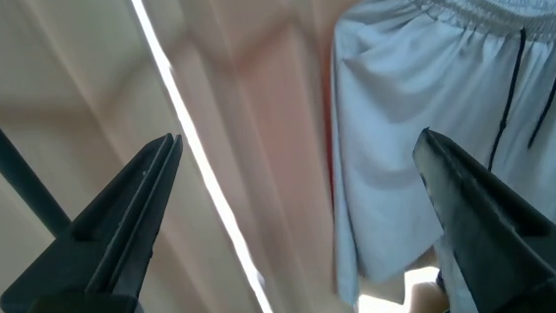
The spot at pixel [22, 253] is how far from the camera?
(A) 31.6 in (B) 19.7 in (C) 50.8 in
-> B
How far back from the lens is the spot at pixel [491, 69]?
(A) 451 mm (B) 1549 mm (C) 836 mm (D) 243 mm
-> A
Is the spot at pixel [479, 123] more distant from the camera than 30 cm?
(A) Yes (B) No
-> A
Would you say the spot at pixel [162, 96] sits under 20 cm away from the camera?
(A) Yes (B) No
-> B
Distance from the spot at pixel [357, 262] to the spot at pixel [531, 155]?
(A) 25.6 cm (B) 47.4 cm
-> B
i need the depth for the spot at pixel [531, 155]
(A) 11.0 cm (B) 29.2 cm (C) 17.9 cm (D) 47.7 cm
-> D
